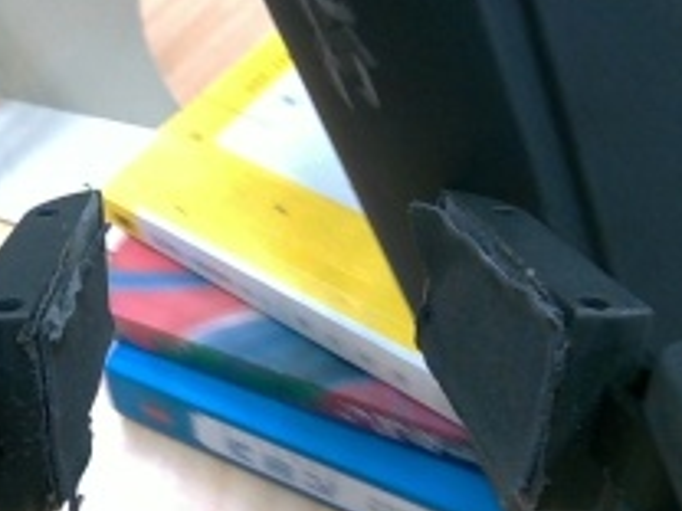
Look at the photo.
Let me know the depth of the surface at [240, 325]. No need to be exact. 21 centimeters.
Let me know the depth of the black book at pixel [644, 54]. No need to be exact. 13 centimeters.
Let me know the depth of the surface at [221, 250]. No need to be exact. 21 centimeters.
